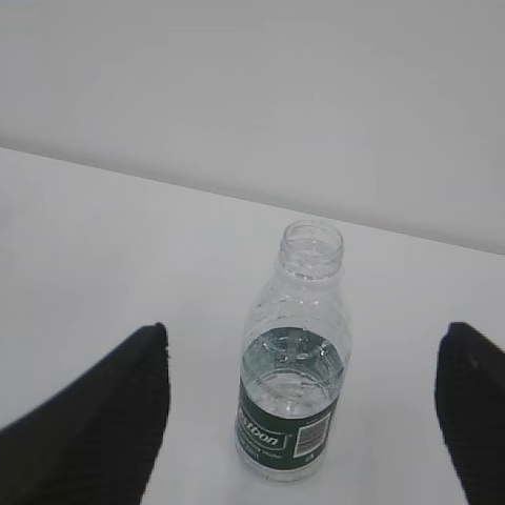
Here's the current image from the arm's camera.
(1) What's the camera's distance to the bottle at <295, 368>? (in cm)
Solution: 26 cm
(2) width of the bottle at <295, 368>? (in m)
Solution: 0.06 m
